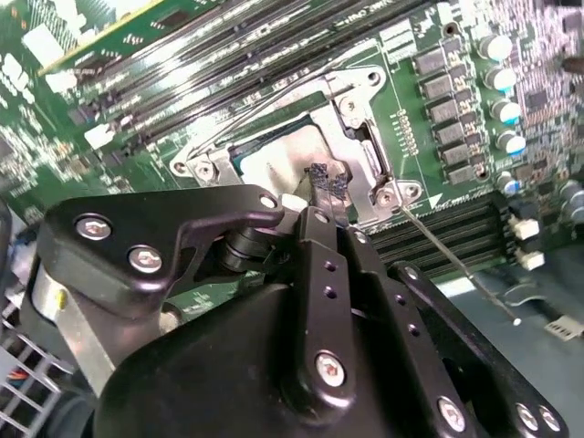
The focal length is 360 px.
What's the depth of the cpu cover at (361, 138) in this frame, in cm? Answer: 16
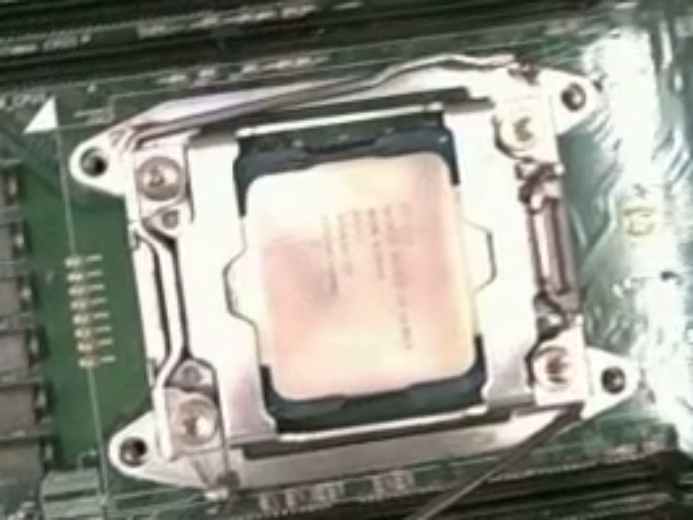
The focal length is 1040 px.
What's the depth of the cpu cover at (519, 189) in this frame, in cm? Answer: 20
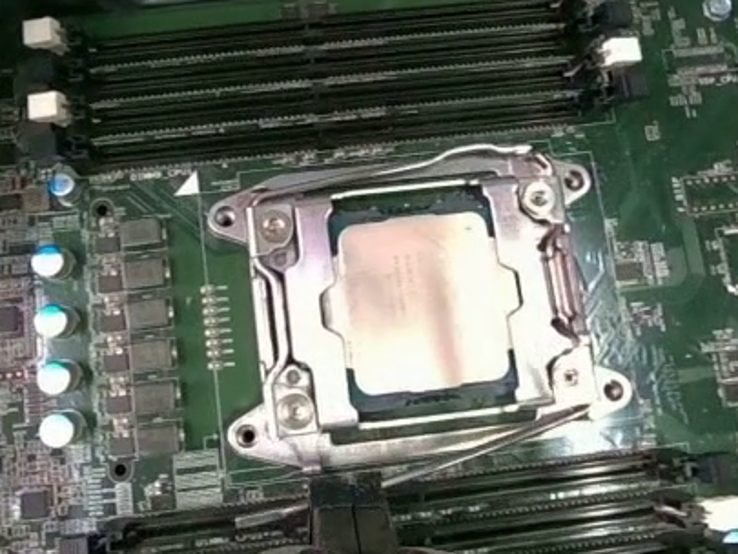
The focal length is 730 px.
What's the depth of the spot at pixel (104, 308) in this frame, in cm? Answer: 18
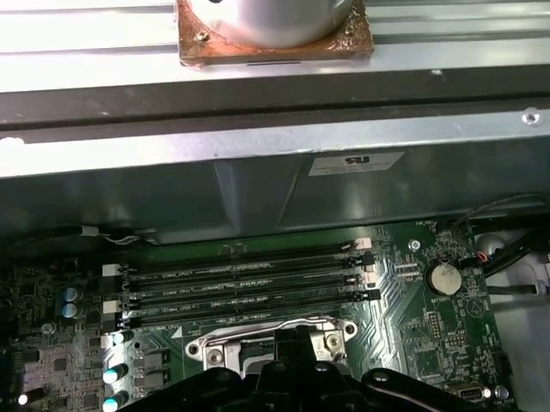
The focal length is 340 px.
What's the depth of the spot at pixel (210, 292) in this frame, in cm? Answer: 21
